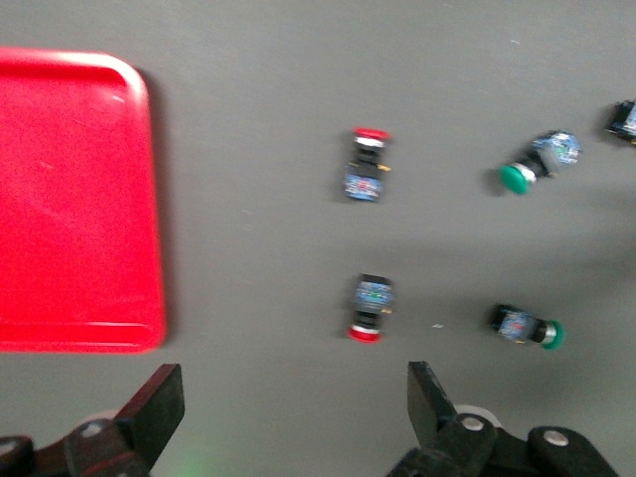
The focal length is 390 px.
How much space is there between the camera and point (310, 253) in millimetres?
469

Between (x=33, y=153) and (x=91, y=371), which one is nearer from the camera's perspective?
(x=33, y=153)

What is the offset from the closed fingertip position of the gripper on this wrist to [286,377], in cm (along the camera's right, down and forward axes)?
(-3.5, 11.6, 34.6)

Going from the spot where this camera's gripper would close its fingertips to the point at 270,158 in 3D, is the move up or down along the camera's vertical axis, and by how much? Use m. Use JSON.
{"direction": "up", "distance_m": 0.158}

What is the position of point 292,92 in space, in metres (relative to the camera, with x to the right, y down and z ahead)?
(-0.031, -0.164, 0.420)

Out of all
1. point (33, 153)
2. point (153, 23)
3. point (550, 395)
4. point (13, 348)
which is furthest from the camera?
point (550, 395)

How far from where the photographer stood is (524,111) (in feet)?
1.421

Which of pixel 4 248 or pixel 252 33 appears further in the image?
pixel 4 248

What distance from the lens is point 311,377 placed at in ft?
1.680

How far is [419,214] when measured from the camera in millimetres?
460

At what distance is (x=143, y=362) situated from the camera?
1.632ft

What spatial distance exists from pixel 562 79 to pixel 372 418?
0.483 m

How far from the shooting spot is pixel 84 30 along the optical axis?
0.397 meters

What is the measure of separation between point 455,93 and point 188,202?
327mm

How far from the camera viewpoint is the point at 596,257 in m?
0.482

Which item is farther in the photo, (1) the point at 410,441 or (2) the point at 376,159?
(1) the point at 410,441

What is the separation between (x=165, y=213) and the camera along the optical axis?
44.9cm

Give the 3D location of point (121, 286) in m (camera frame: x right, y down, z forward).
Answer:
(-0.243, 0.054, 0.468)

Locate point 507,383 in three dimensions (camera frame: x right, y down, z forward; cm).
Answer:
(25.6, 19.3, 52.5)

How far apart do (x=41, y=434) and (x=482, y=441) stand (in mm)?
632

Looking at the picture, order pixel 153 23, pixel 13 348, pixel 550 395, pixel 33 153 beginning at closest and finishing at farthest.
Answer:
1. pixel 153 23
2. pixel 33 153
3. pixel 13 348
4. pixel 550 395

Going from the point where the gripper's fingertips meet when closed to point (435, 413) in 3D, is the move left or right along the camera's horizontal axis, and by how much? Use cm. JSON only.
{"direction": "right", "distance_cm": 4.5}

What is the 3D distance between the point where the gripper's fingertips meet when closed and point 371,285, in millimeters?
301

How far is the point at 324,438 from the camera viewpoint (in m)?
0.537

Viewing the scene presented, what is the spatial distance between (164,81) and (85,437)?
0.398 m

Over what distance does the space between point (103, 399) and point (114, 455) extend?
1.672 ft

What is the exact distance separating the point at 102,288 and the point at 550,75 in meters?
0.577
